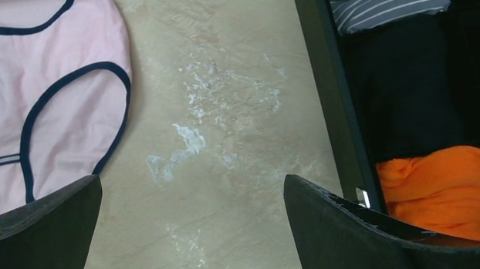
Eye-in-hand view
If the image is split into two equal columns numbered 0 and 1 from the left, which holds the orange cloth near (443, 194), column 0 or column 1? column 1
Panning which way, right or left, would carry the dark cloth near (395, 60) out of view before it ever reaches the centre? left
